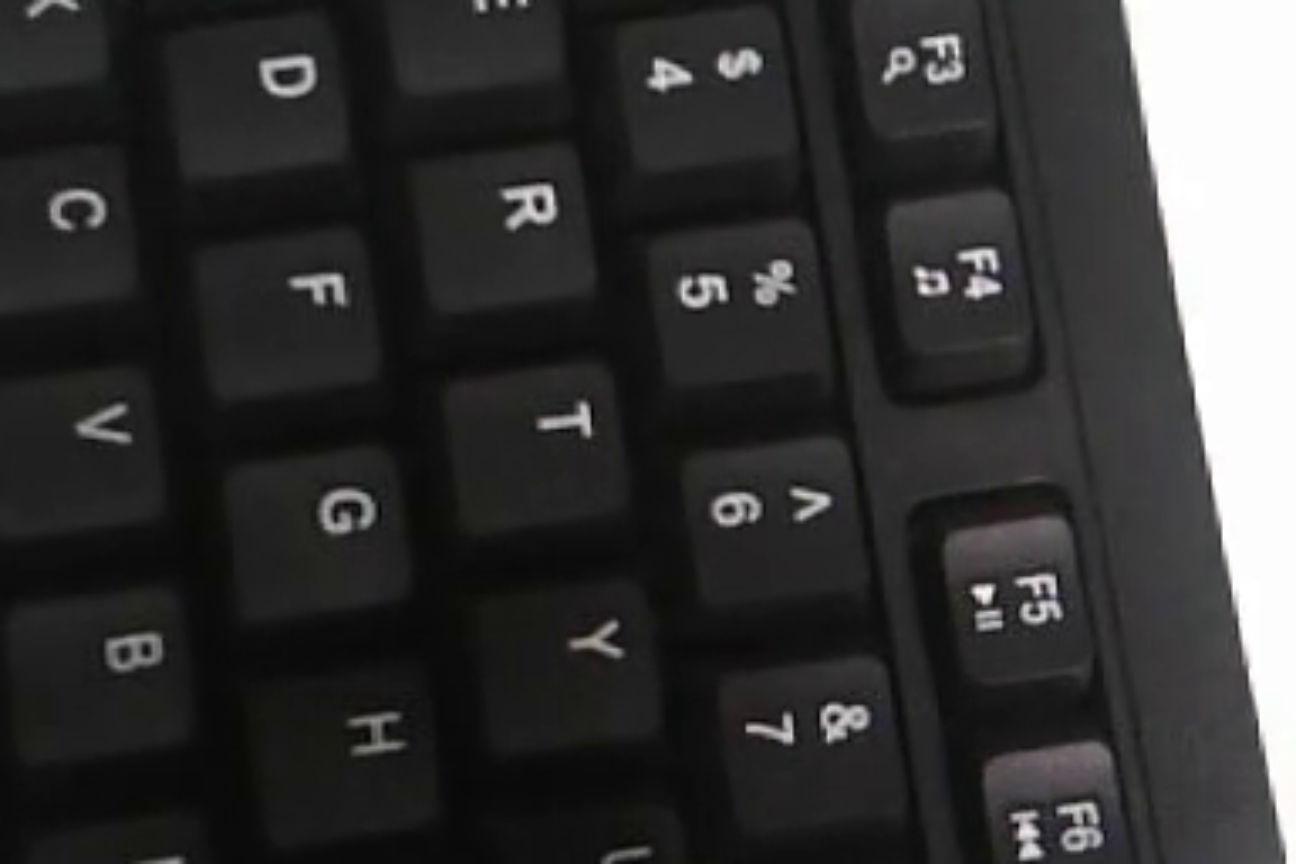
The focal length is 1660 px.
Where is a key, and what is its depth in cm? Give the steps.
Pixel: (99, 666)
Opposite edges: (15, 688), (190, 668)
Size in the image = √((190 - 15)² + (688 - 668)²) = 176 px
Real size ≈ 1.4 cm
Depth = focal length · real size / size in the image = 1660 · 1.4 / 176 = 13.2 cm
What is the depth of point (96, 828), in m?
0.132
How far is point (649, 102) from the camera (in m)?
0.140
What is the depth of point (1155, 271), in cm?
14.3
